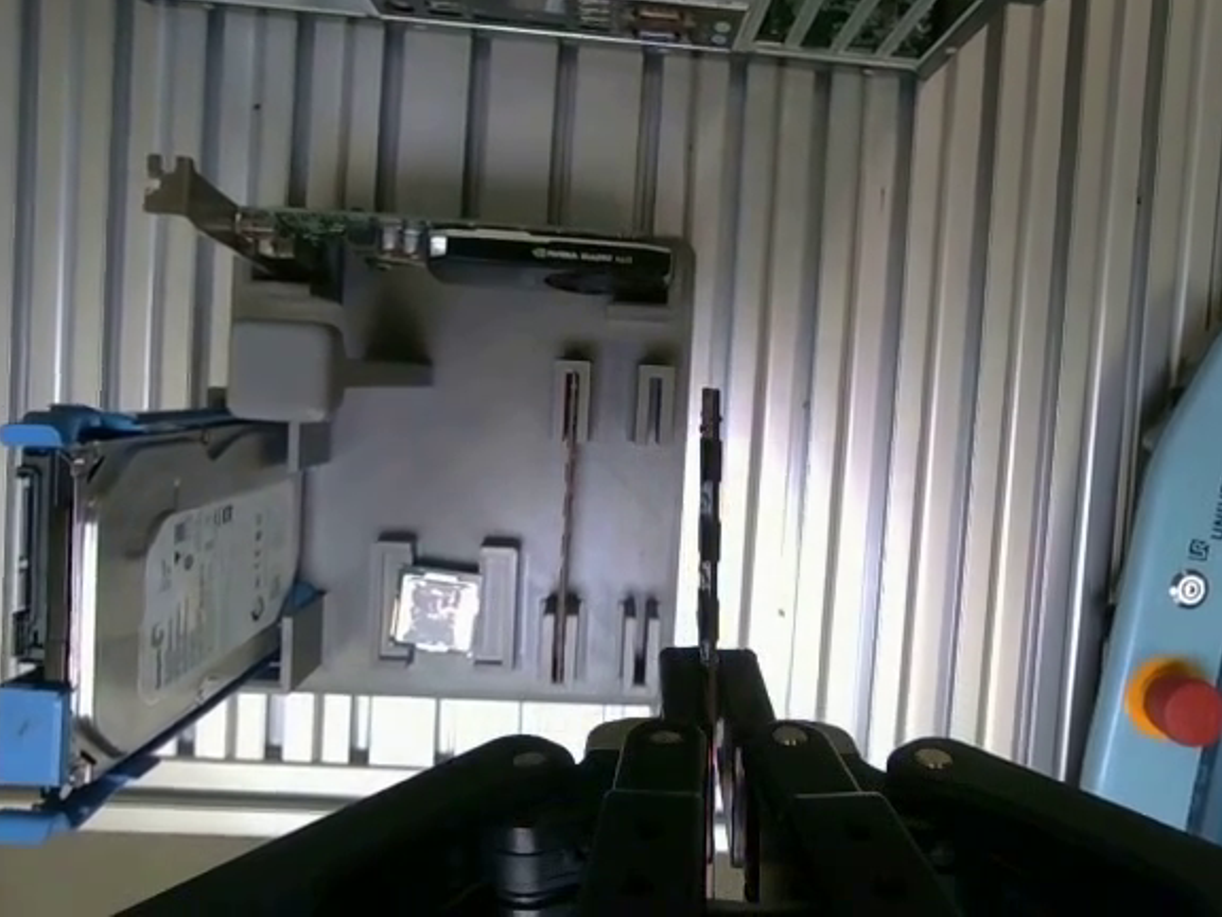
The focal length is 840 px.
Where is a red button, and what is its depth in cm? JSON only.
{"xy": [1184, 705], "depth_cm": 35.1}
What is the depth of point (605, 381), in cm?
38.0
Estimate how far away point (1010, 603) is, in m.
0.41
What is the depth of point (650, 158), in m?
0.38
